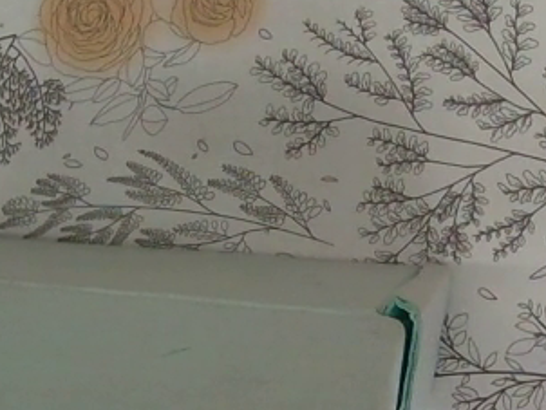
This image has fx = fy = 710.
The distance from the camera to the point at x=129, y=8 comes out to 24 cm.
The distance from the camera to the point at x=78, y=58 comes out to 24 cm.
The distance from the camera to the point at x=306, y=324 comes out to 11 cm.
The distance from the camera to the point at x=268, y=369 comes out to 10 cm.
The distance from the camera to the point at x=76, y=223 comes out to 24 cm.
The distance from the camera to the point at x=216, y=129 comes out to 23 cm.
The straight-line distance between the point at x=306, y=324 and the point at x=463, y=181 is 11 cm.
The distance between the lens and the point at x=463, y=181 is 21 cm.
